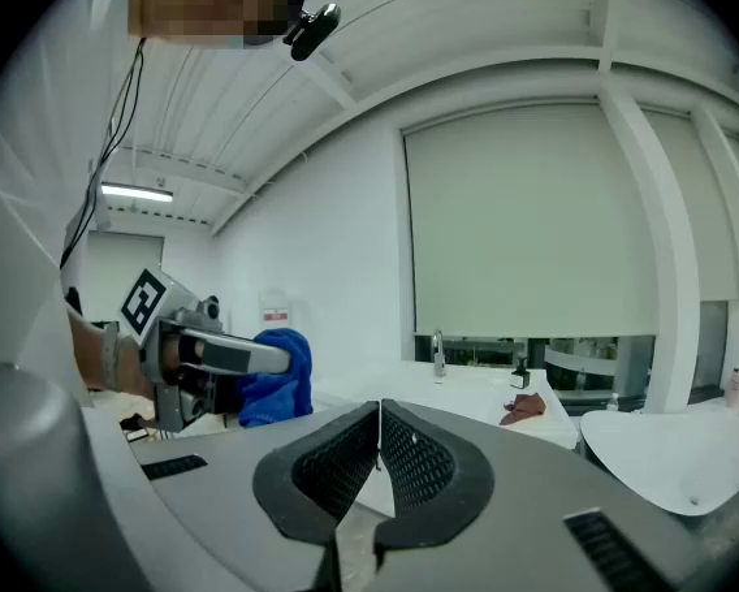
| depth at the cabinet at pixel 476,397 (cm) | 68.0 |
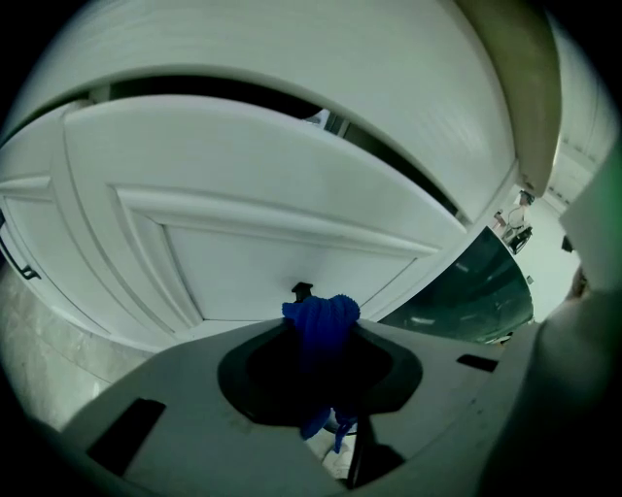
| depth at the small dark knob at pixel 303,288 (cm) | 11.9 |
